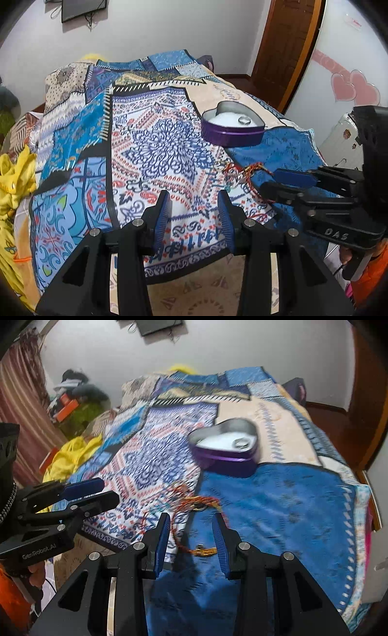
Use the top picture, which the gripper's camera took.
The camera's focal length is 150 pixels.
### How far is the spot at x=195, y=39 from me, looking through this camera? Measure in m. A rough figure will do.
Roughly 1.20 metres.

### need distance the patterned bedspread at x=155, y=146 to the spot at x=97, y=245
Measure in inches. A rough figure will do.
Somewhere around 6 inches.

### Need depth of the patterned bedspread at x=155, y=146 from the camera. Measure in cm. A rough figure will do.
I'd estimate 21 centimetres.

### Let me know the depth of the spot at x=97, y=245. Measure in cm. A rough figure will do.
The camera is 5 centimetres from the spot at x=97, y=245.

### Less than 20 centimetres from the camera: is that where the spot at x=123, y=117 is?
No

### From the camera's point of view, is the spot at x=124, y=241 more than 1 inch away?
Yes

